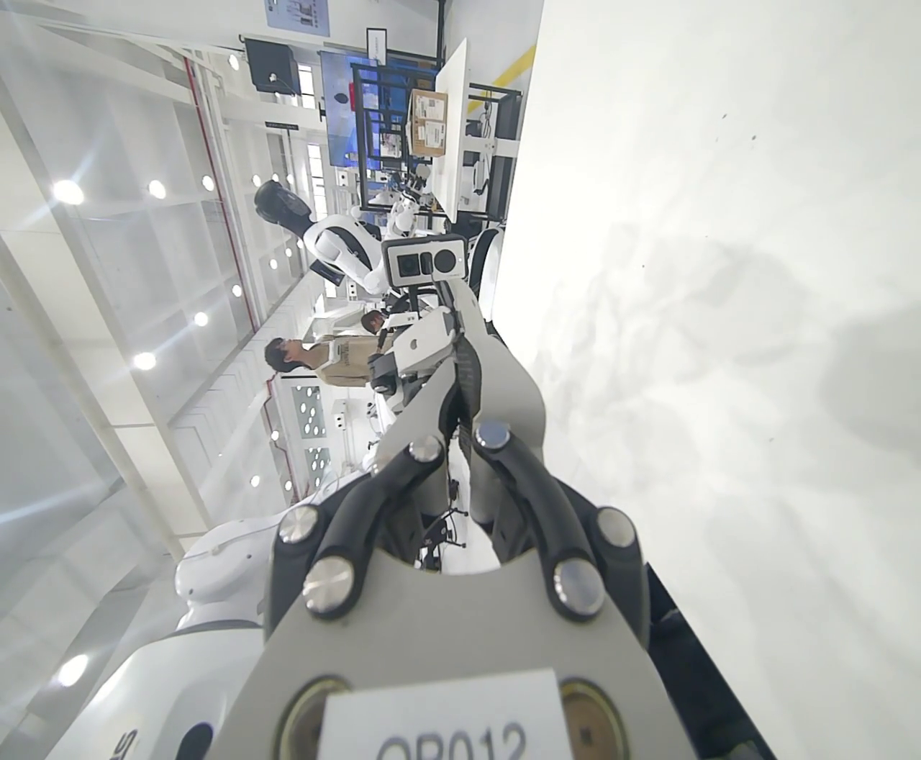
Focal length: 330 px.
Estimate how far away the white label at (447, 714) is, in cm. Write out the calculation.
Real span ≈ 3.4 cm
Edges: (324, 714), (563, 714)
Span in pixels = 563 − 324 = 239 px
Depth = focal length × real span / span in pixels = 330 × 3.4 / 239 = 4.7 cm
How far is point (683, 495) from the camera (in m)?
0.218
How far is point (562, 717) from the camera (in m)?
0.045
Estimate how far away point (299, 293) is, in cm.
605.9
